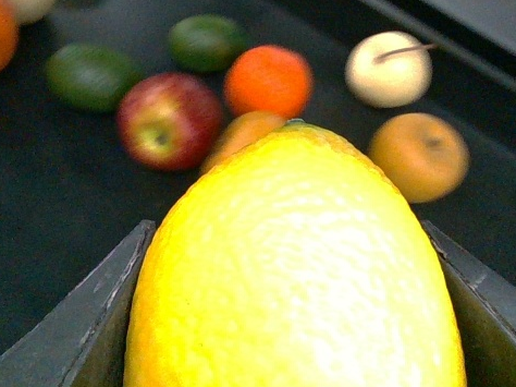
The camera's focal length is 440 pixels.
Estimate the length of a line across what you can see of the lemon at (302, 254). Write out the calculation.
Physical span ~ 5.2 cm
Edge pixels: (146, 254), (437, 254)
Span in the image = 437 - 146 = 291 px
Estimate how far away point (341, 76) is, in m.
0.548
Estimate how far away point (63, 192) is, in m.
0.339
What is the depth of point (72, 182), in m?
0.346
